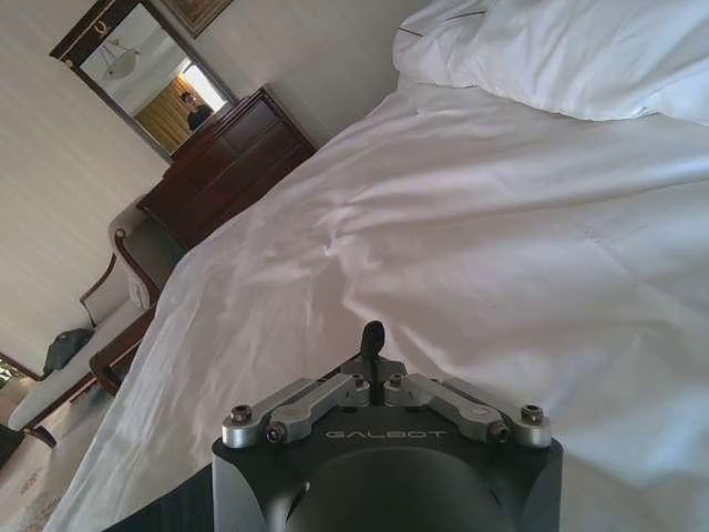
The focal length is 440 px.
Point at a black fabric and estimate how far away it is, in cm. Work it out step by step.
Position in the image: (68, 344)
Opposite edges: (43, 370), (82, 329)
Apparent size = √((82 − 43)² + (370 − 329)²) = 57 px
Actual size ≈ 46.2 cm
Depth = focal length × actual size / apparent size = 440 × 46.2 / 57 = 356.6 cm
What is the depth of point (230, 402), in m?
0.58
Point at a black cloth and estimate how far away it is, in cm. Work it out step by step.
Position in the image: (203, 113)
Opposite edges: (188, 126), (208, 106)
Apparent size = √((208 − 188)² + (126 − 106)²) = 28 px
Actual size ≈ 20.2 cm
Depth = focal length × actual size / apparent size = 440 × 20.2 / 28 = 317.4 cm
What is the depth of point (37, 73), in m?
2.90
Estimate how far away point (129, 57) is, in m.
2.88
